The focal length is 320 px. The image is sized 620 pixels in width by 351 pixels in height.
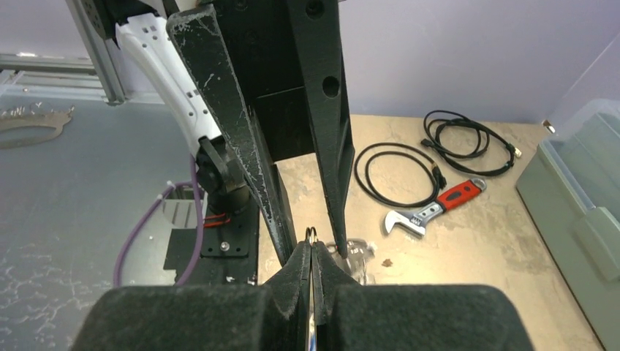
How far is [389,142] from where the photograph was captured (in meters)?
0.686

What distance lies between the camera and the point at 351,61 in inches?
26.04

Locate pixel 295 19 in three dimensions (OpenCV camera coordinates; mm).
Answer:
(-8, -67, 132)

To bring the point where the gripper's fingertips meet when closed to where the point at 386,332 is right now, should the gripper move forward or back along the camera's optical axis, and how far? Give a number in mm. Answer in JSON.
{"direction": "back", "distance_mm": 113}

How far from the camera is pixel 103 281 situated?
1.388ft

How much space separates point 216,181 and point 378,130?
418 mm

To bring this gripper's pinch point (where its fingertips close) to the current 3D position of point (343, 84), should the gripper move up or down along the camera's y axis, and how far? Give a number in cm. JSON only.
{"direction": "up", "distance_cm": 8.8}

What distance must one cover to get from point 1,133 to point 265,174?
0.694 meters

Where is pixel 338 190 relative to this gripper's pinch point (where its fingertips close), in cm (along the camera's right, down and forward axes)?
(1.3, -3.0, 0.6)

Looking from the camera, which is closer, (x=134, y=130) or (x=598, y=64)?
(x=134, y=130)

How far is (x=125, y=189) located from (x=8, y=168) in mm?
201

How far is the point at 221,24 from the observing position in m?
0.140

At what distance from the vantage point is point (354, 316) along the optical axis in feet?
0.133

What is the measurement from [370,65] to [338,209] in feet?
1.946

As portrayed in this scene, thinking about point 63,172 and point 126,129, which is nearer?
point 63,172

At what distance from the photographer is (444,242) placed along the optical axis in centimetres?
53.7

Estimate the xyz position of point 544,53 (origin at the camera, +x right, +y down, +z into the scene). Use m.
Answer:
(0.502, -0.276, 0.688)

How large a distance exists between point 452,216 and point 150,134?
23.19 inches

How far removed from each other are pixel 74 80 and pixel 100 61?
0.475 ft

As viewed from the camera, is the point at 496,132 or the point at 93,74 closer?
the point at 93,74

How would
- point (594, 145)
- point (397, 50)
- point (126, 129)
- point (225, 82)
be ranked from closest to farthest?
point (225, 82)
point (594, 145)
point (126, 129)
point (397, 50)

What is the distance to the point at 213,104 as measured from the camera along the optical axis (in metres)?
0.143

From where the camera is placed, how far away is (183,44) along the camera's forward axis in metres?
0.133

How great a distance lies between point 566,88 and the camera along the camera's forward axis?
76.4 cm

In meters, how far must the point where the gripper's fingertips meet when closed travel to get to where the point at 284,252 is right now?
0.013

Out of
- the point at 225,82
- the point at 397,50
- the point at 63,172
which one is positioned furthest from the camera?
the point at 397,50

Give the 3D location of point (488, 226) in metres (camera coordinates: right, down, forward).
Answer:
(0.312, 0.086, 0.571)
